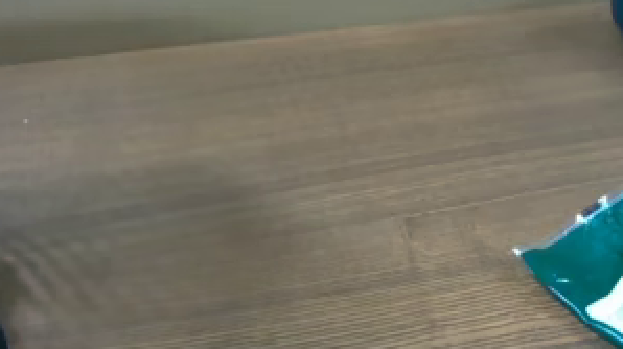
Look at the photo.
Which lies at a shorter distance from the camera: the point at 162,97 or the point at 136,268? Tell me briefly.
The point at 136,268, I think.

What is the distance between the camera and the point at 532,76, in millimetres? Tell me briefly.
509 millimetres.

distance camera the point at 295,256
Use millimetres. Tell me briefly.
It's roughly 373 millimetres from the lens.

